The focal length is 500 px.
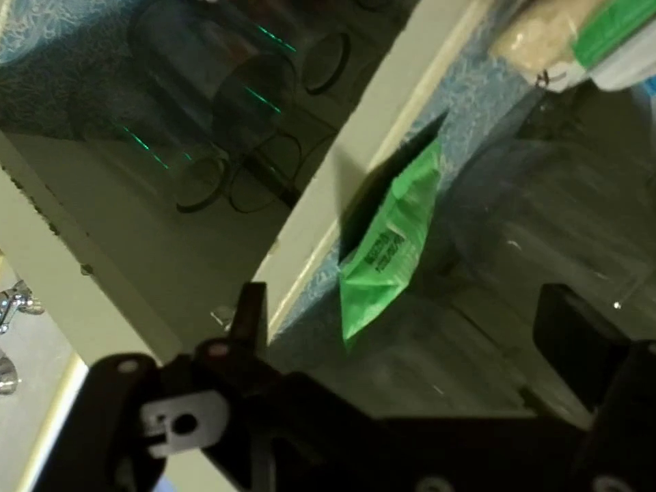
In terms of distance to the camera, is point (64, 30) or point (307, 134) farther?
point (307, 134)

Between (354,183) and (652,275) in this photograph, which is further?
(652,275)

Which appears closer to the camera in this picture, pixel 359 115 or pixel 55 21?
pixel 359 115

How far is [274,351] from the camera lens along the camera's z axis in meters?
0.252

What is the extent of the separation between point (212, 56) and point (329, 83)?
4.38 inches

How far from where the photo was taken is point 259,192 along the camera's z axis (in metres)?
0.519

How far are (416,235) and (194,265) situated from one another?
0.607 feet

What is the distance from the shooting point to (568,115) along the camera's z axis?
35.5 centimetres

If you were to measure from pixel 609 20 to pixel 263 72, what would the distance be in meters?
0.242

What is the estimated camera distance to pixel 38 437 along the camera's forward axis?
3.114 ft

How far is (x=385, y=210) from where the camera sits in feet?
0.705

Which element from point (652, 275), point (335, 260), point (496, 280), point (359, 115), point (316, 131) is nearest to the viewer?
point (359, 115)

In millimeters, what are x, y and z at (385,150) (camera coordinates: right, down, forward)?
(23, -39, 204)

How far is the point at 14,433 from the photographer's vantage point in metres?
0.983

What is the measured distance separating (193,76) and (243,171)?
0.162m

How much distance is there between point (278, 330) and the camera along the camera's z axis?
0.241 m

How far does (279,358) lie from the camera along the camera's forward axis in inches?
10.40

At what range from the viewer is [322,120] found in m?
0.466

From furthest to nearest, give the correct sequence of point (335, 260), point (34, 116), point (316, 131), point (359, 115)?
point (316, 131) > point (34, 116) > point (335, 260) > point (359, 115)

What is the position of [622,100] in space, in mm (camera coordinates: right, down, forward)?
(187, -92, 328)

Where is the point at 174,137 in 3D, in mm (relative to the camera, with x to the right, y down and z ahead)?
(-127, -89, 408)

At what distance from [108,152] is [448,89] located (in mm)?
335

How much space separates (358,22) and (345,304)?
30.8 centimetres
